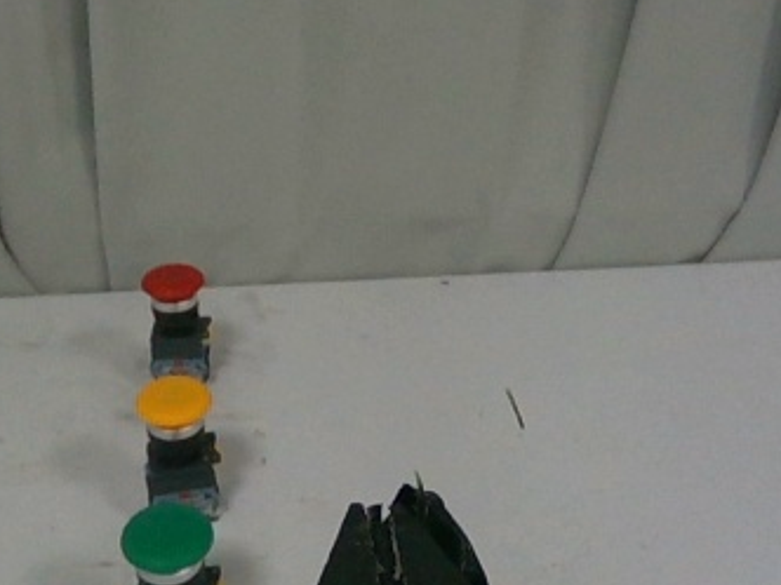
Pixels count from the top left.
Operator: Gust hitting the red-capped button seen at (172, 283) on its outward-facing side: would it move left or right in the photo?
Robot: right
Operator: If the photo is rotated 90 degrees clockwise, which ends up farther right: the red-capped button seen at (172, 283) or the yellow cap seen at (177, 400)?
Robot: the red-capped button
